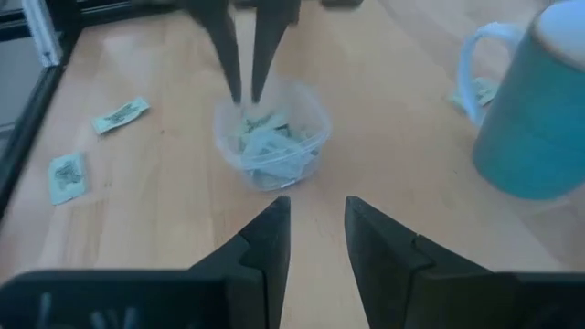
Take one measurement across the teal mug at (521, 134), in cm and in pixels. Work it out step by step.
True span ≈ 12.3 cm
Opposite edges: (521, 32), (521, 196)
Span in the image = 196 − 32 = 164 px
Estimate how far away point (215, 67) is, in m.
0.384
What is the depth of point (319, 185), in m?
0.259
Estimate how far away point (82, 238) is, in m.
0.244
